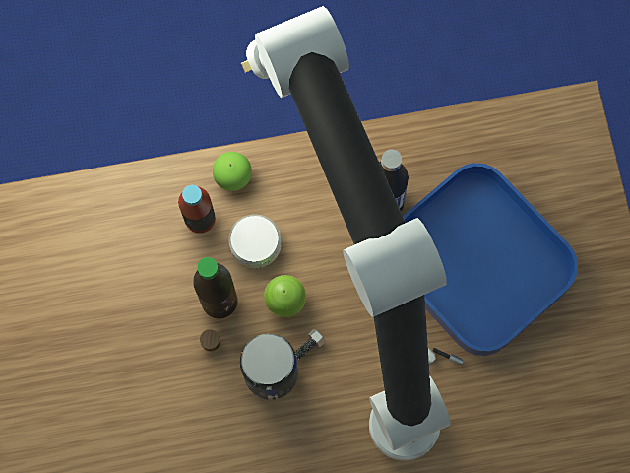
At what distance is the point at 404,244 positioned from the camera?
1.564m

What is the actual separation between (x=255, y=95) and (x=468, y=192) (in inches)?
40.67

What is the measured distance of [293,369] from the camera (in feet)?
6.974

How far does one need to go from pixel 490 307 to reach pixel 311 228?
0.323m

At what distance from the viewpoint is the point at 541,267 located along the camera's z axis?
227.4 centimetres

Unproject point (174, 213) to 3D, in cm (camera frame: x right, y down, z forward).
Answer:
(-23.4, -3.9, 230.8)

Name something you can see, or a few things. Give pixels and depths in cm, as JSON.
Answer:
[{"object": "bottle", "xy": [215, 289], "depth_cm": 210.3}]

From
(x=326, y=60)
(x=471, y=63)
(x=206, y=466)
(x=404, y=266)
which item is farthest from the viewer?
(x=471, y=63)

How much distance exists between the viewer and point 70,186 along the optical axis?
2.322m

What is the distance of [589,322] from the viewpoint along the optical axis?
2.252 m

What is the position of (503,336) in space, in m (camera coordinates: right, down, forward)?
(0.306, 0.162, 2.245)

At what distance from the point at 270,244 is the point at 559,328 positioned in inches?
19.30

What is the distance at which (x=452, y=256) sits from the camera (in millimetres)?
2280

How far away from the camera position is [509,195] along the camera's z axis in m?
2.305

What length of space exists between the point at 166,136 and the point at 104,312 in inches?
39.54

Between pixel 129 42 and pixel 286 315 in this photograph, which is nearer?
pixel 286 315

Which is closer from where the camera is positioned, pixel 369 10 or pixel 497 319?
pixel 497 319

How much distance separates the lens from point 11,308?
2.269 meters
